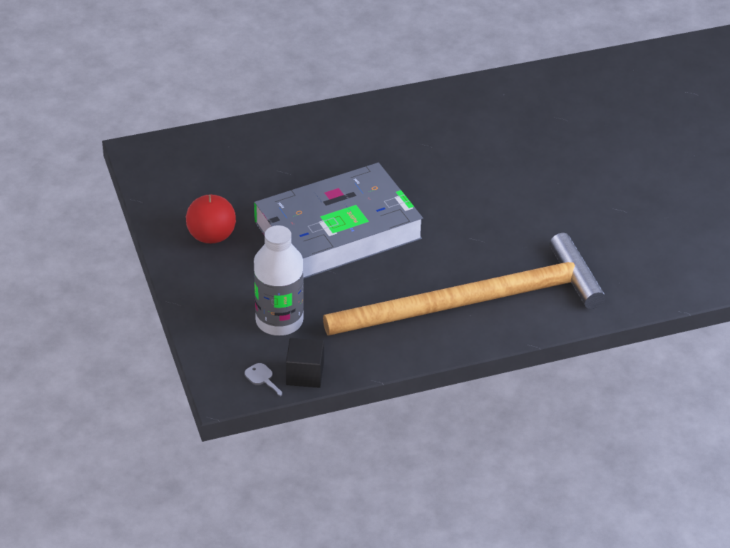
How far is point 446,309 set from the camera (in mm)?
2158

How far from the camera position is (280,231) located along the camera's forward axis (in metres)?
2.062

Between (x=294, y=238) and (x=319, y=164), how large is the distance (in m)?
0.187

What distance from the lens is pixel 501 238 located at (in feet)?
7.418

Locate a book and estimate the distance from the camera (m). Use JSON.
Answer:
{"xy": [342, 218], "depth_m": 2.230}

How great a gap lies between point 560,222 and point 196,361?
0.508 metres

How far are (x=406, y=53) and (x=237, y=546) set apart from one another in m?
1.376

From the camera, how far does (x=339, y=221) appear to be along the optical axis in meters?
2.226

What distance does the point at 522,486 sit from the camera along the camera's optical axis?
9.998 feet

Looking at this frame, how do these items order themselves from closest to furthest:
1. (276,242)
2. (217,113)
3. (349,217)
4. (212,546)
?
(276,242) < (349,217) < (212,546) < (217,113)

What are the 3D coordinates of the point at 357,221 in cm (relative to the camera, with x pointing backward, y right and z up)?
(-222.7, -0.9, 6.4)

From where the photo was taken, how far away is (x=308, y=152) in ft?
7.793

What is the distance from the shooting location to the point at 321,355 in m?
2.054

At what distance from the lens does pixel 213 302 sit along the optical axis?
2.169 meters

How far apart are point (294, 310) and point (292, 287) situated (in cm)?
4.0

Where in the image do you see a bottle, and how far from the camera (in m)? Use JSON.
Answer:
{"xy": [279, 283], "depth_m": 2.072}

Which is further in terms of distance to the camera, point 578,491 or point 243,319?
point 578,491

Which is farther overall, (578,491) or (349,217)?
(578,491)

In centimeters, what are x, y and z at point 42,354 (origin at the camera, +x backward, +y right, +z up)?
(-324.7, -57.7, -14.4)
